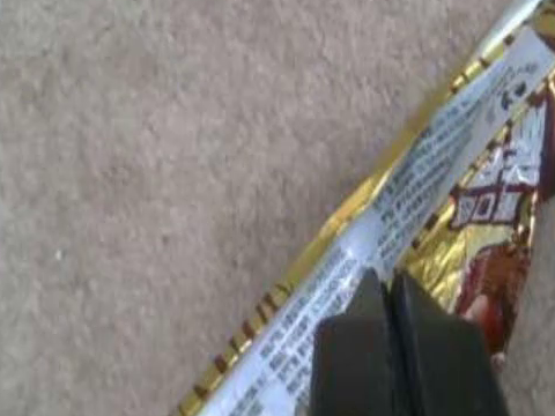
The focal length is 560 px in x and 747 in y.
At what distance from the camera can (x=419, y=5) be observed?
18.4 cm

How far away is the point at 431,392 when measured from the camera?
10.1cm

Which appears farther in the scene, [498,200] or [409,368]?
[498,200]

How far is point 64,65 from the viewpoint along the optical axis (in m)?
0.20

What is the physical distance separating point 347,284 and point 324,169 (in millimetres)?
35

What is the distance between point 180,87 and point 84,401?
0.08 m

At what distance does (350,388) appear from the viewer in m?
0.10

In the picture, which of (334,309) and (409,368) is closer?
(409,368)

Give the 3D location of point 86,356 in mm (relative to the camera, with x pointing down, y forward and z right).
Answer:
(34, 175, -57)

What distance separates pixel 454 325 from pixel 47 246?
0.421ft

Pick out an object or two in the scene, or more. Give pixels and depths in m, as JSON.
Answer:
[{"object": "gold-brown snack wrapper", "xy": [474, 162], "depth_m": 0.133}]

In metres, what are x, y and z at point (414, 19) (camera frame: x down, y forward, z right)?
(-0.045, 0.183, 0.044)

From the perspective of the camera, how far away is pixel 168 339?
17.3 cm

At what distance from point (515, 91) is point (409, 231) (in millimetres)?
36

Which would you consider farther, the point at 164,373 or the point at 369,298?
the point at 164,373

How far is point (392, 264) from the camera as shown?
143 mm

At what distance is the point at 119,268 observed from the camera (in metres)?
0.18

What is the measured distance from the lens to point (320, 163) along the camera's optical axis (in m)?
0.18
